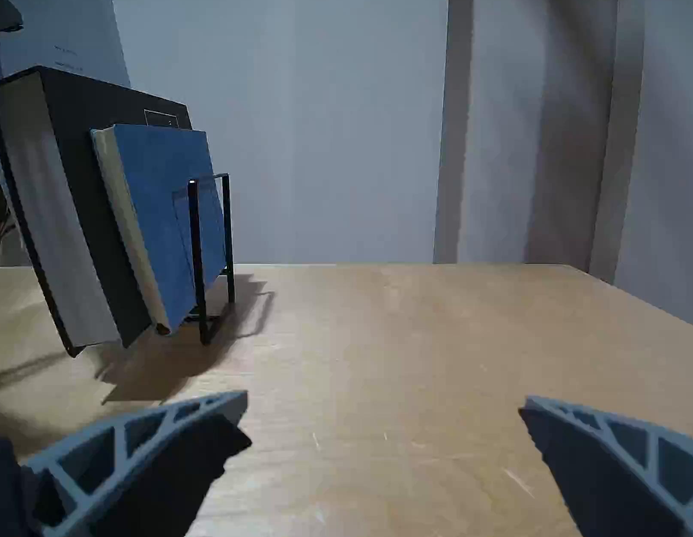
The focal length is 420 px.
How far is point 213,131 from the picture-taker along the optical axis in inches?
59.71

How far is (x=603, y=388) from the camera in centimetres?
29.3

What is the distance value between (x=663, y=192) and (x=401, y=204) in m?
1.093

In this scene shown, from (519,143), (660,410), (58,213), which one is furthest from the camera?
(519,143)

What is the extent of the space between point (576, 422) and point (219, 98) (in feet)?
5.337

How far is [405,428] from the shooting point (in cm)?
25.5

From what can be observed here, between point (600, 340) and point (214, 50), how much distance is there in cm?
154.0

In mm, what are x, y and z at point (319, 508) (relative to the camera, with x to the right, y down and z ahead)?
(-14, 116, 194)

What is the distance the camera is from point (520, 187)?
1.647 meters

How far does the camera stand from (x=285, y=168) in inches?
61.63

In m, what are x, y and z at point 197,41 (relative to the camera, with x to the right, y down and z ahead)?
(-0.532, -0.800, 1.435)

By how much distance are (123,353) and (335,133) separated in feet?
3.770

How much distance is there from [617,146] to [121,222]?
1.839m

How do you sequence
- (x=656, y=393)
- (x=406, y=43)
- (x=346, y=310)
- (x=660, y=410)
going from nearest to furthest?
1. (x=660, y=410)
2. (x=656, y=393)
3. (x=346, y=310)
4. (x=406, y=43)

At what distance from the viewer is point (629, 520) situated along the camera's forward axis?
2.62 inches

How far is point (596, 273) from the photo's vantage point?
1691 millimetres

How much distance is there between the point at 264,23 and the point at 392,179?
716mm

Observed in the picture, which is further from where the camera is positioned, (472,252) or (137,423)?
(472,252)

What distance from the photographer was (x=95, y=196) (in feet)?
0.825

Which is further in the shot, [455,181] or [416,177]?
[455,181]

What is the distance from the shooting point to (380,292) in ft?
1.661

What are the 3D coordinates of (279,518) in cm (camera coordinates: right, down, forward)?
(-3.3, 11.8, 18.8)

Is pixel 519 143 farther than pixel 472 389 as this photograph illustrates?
Yes
